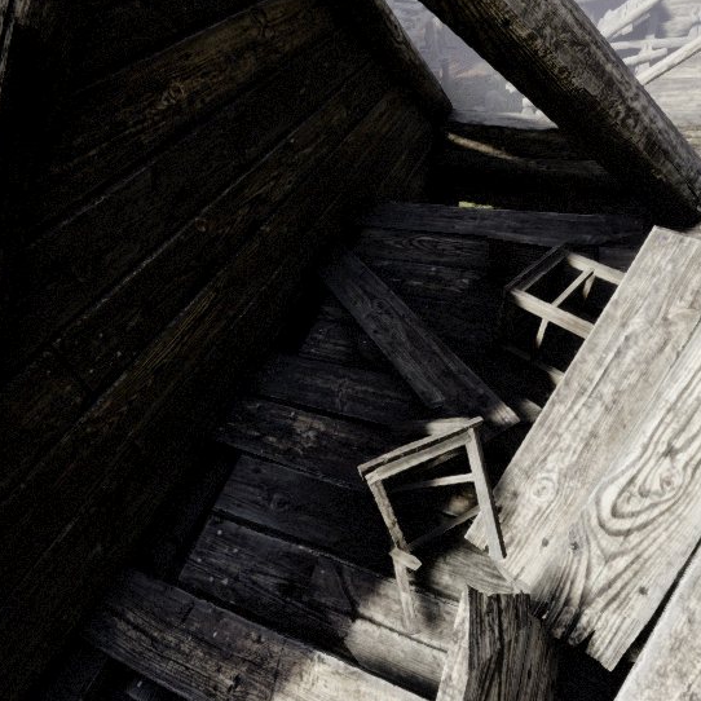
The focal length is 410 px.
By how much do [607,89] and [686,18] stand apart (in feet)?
100

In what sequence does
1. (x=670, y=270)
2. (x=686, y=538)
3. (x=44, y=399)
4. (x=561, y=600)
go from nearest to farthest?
(x=686, y=538), (x=561, y=600), (x=44, y=399), (x=670, y=270)

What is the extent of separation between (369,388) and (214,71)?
201 cm

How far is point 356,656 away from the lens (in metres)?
1.90

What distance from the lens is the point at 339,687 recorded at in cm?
179

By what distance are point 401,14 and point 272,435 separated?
2532 centimetres

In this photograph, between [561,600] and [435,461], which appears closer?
[561,600]

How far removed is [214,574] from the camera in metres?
2.24

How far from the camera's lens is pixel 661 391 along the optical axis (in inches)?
68.8

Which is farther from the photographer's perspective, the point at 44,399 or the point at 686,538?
the point at 44,399

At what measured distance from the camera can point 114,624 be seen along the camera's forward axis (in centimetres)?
216

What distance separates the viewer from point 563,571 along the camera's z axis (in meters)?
1.66

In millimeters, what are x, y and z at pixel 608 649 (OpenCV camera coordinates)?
(985, 1142, 1526)

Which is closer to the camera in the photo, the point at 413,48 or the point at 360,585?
the point at 360,585

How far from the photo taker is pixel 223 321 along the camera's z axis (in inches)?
106

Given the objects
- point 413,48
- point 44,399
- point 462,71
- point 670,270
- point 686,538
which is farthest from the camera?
point 462,71

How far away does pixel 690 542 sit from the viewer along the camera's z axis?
149cm

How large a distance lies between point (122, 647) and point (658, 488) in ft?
8.56

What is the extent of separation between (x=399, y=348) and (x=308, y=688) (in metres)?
1.90

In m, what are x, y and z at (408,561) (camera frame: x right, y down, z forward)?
(0.25, 0.89, 1.72)

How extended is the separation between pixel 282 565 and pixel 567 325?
2014 millimetres

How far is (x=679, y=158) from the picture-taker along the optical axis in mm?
2905

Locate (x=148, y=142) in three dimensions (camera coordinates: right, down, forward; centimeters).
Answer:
(-96, -98, 202)
